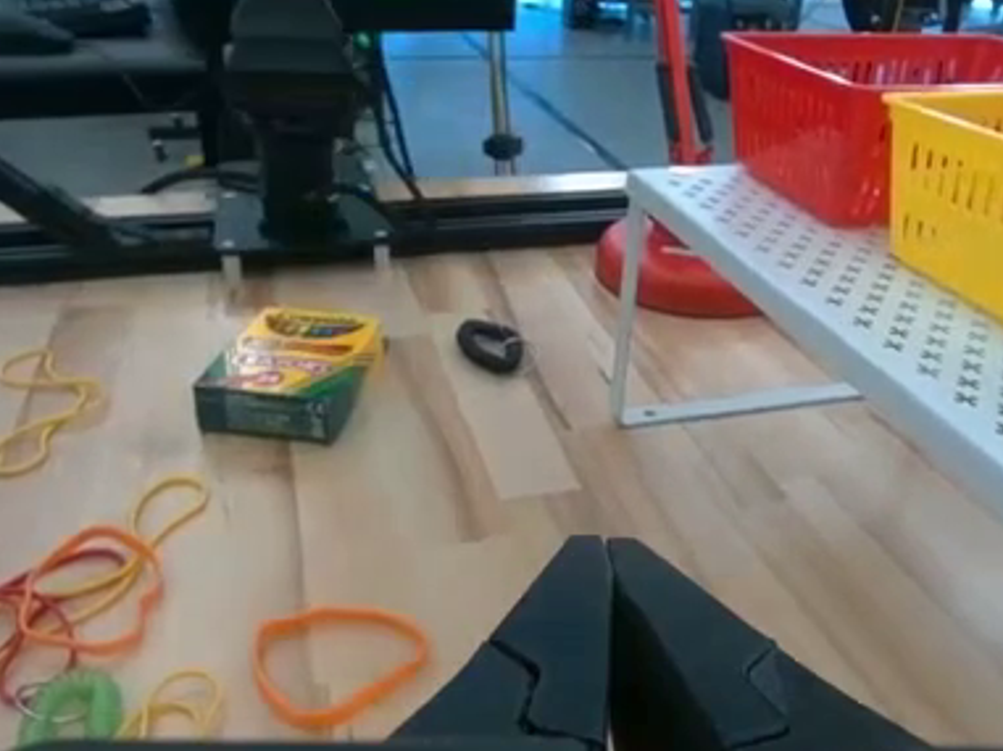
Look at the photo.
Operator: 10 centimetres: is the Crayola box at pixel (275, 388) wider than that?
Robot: no
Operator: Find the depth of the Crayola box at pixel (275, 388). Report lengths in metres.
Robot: approx. 0.435 metres
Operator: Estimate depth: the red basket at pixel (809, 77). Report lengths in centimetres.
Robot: approx. 32.5 centimetres
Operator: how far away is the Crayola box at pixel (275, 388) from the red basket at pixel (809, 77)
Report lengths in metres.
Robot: approx. 0.286 metres
